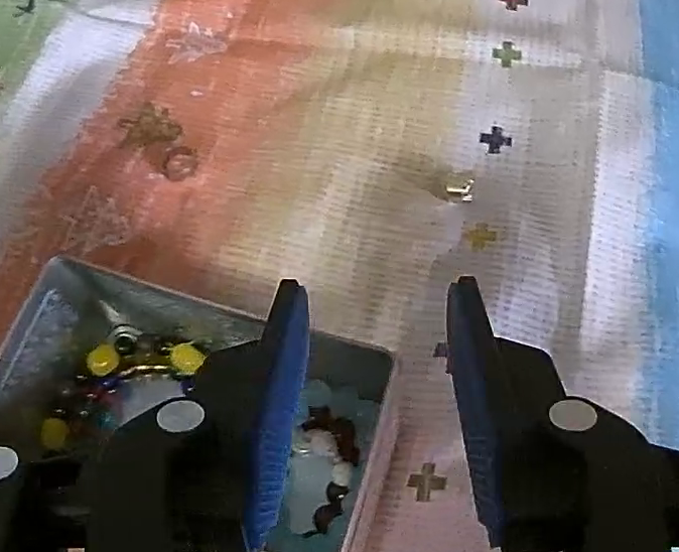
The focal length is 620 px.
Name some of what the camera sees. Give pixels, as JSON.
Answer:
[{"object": "multicoloured bead bracelet", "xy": [118, 382]}, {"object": "small ring", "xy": [180, 162]}]

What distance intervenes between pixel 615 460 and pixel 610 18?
0.350 metres

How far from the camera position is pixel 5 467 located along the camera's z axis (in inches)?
2.82

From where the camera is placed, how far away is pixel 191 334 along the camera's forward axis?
0.828 feet

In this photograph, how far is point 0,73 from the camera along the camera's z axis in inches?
14.37

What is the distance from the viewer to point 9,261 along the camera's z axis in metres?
0.295

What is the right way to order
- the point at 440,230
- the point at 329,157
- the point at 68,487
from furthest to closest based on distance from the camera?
the point at 329,157 → the point at 440,230 → the point at 68,487

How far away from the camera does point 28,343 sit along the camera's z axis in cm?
22.3

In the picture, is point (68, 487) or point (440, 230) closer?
point (68, 487)

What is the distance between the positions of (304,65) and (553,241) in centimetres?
17.5

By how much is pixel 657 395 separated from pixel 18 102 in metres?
0.394

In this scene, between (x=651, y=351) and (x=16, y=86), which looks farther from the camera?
(x=16, y=86)

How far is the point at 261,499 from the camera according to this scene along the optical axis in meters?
0.080

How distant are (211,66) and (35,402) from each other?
0.728ft

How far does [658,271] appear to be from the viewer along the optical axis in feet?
0.872

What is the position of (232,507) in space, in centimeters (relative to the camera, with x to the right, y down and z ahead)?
(-1.3, 2.9, 7.2)

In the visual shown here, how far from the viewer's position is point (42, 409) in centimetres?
23.9

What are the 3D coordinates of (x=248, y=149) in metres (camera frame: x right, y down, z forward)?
(-0.049, -0.067, 0.325)
